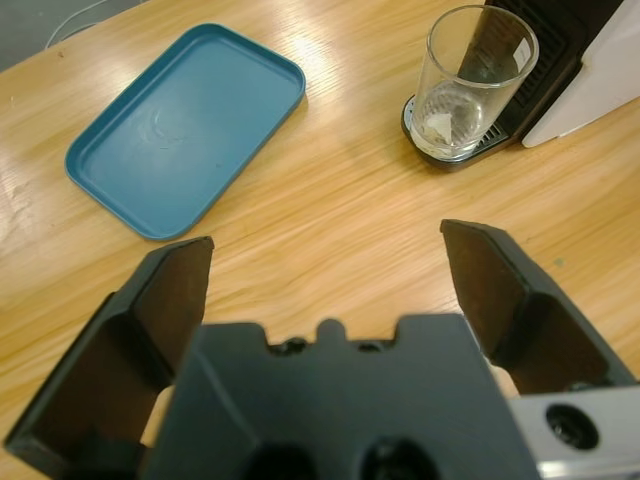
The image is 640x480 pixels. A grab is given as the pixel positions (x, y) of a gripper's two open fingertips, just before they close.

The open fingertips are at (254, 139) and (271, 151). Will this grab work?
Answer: Yes

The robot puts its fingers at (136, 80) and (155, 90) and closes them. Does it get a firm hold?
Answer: Yes

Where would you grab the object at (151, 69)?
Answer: [[143, 66], [169, 84]]

